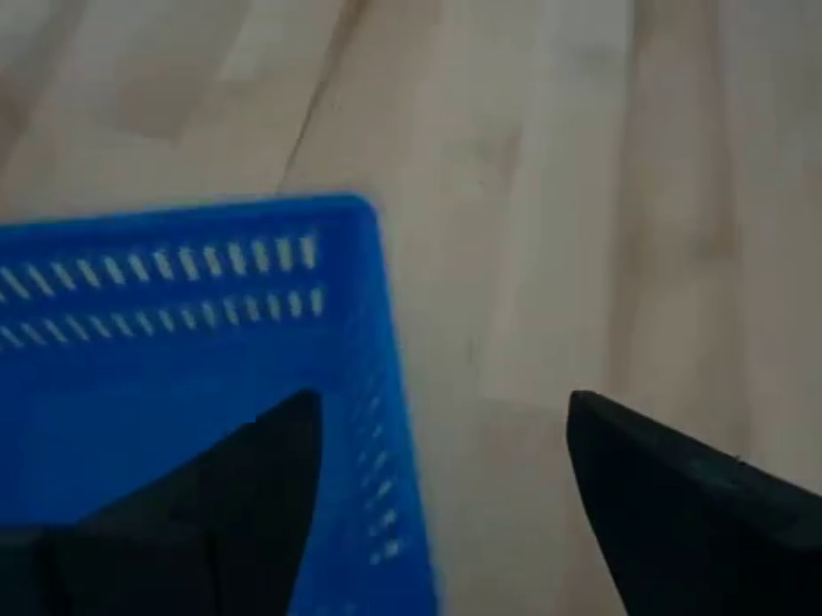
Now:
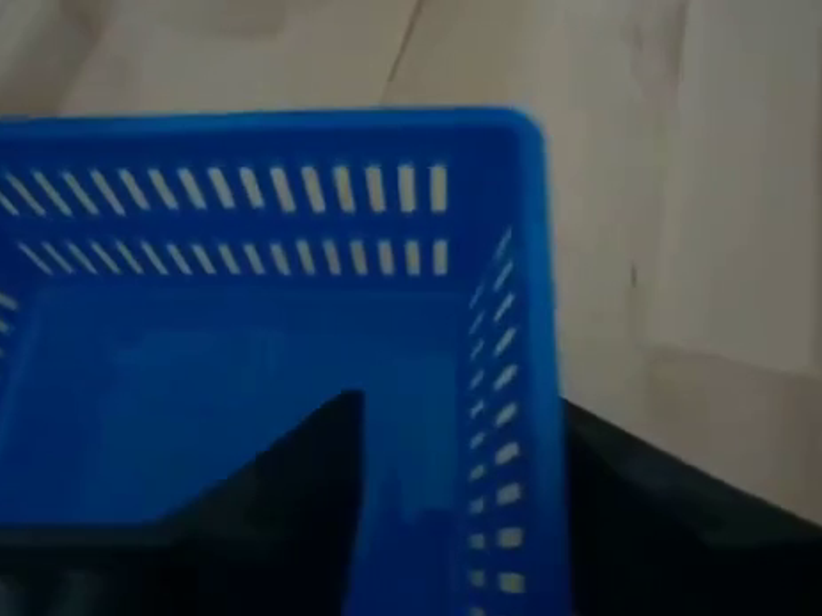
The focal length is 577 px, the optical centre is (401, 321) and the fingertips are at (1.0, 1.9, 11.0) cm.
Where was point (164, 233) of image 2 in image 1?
[87, 307]
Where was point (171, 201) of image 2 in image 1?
[95, 281]
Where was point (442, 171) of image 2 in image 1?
[311, 240]
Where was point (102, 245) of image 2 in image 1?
[30, 324]
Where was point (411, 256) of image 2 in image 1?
[293, 303]
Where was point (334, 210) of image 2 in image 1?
[230, 274]
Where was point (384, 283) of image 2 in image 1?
[274, 326]
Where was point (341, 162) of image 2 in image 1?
[234, 239]
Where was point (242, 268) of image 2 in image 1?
[155, 329]
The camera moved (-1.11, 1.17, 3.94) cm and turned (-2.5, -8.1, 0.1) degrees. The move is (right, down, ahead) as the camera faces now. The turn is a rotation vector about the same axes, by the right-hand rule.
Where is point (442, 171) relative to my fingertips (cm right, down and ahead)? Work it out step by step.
Match in image 1: (311, 240)
Lens distortion: small
Corrected for the turn = (311, 240) rotated by (2.5, 8.1, -0.1) degrees = (393, 215)
Parallax in x = 393 - 442 = -49 px
Pixels from centre = 393 - 401 = -8 px
Depth = (focal length × move right - pixels from centre × move ahead) / parallax = (577 × (-1.11) - (-8) × 3.94) / (-49) = (-640.47 - (-31.52)) / (-49) = -608.95 / (-49) = 12.4 cm
Right of the camera = (x - centre x) × depth / focal length = (442 - 401) × 12.4 / 577 = 0.9 cm
Down from the camera = (y - centre y) × depth / focal length = (171 - 321) × 12.4 / 577 = -3.2 cm
Offset = (right, down, depth) - fingertips = (0.9, -3.2, 12.4) - (1.0, 1.9, 11.0) = (-0.1, -5.1, 1.4) cm
Would closing now pinch that exact spot? no
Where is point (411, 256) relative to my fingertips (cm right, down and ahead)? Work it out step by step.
Match in image 1: (293, 303)
Lens distortion: small
Corrected for the turn = (293, 303) rotated by (2.5, 8.1, -0.1) degrees = (376, 278)
Parallax in x = 376 - 411 = -35 px
Pixels from centre = 376 - 401 = -25 px
Depth = (focal length × move right - pixels from centre × move ahead) / parallax = (577 × (-1.11) - (-25) × 3.94) / (-35) = (-640.47 - (-98.5)) / (-35) = -541.97 / (-35) = 15.5 cm
Right of the camera = (x - centre x) × depth / focal length = (411 - 401) × 15.5 / 577 = 0.3 cm
Down from the camera = (y - centre y) × depth / focal length = (256 - 321) × 15.5 / 577 = -1.7 cm
Offset = (right, down, depth) - fingertips = (0.3, -1.7, 15.5) - (1.0, 1.9, 11.0) = (-0.7, -3.6, 4.5) cm
Would closing now pinch that exact spot? no
